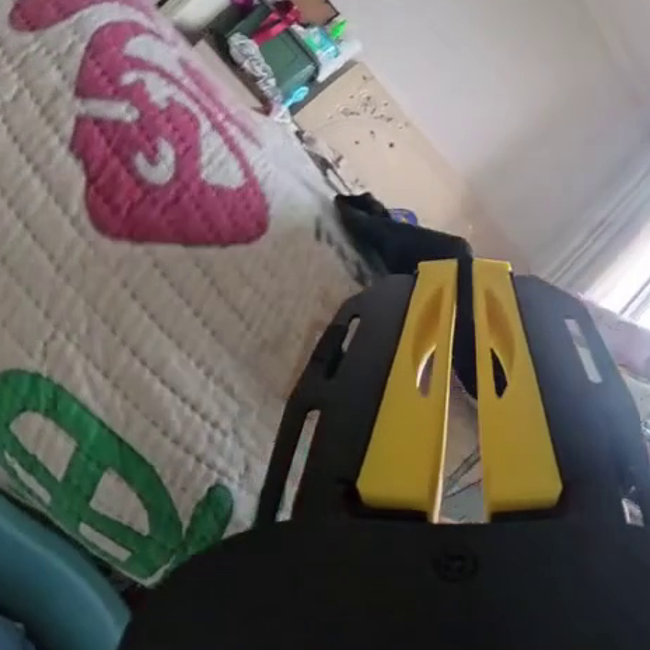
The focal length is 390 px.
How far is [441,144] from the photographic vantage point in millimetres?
3112

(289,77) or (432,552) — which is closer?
(432,552)

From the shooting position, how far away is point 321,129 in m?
2.937

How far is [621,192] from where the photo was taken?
9.504 feet

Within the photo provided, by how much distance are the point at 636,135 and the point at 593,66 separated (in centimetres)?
102.0

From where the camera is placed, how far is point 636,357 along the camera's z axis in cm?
164.2

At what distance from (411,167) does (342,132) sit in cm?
66.5

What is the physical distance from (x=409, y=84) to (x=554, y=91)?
59.04 inches

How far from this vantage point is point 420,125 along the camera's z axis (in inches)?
119.52

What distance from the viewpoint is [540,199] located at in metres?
3.360

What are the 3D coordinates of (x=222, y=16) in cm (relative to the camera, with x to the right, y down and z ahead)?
(-92.8, -209.3, 233.0)

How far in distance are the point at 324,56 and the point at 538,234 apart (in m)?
2.694

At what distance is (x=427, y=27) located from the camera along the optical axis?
8.749 ft

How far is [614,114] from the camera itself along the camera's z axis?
9.715 ft

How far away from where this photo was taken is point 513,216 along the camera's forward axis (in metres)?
3.427

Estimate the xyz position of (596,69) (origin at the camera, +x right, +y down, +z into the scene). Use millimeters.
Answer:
(2602, -2614, 2764)

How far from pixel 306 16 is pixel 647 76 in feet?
11.467

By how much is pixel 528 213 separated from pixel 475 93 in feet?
4.357

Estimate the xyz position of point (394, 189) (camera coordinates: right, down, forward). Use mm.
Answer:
(550, -1136, 3188)

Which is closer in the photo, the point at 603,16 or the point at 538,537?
the point at 538,537
